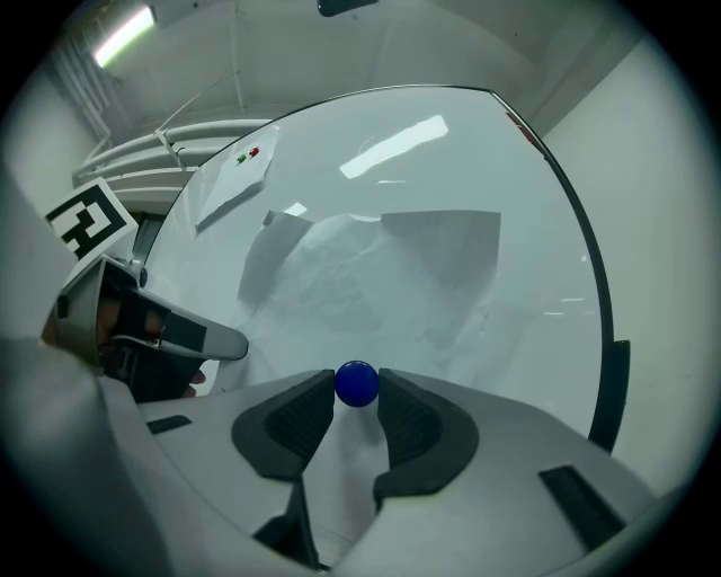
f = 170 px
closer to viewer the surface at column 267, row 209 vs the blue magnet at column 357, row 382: blue magnet at column 357, row 382
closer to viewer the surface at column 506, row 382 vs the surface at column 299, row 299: surface at column 506, row 382
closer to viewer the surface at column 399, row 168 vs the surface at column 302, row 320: surface at column 302, row 320
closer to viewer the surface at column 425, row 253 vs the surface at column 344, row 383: surface at column 344, row 383
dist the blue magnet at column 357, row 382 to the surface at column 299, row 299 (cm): 8.4
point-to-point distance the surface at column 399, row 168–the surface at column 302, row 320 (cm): 19.1
